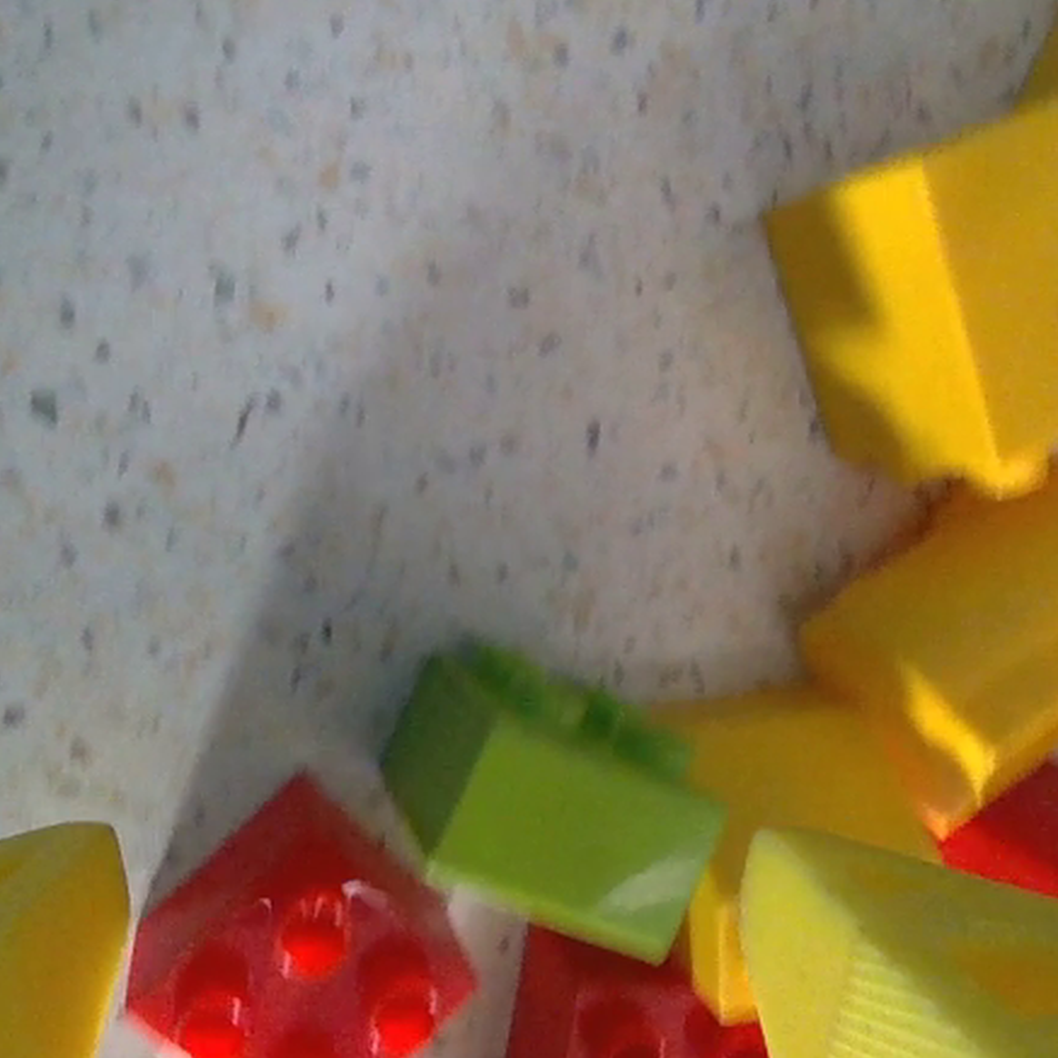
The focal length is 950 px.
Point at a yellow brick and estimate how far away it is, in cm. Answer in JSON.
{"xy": [986, 282], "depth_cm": 10.7}
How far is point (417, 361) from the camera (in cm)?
12.7
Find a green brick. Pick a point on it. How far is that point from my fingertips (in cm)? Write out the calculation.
Where the fingertips would meet: at (431, 875), depth ≈ 9.3 cm
Green brick: at (541, 795), depth ≈ 10.4 cm
Forward = object depth - fingertip depth = 10.4 - 9.3 = 1.1 cm
Right of the fingertips ≈ 1.2 cm
Down from the fingertips ≈ -0.5 cm
Total distance = sqrt(forward^2 + right^2 + down^2) = sqrt(1.1^2 + 1.2^2 + (-0.5)^2) = 1.7 cm
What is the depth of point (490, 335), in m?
0.128
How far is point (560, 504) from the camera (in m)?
0.133
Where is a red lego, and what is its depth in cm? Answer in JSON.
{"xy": [299, 967], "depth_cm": 10.9}
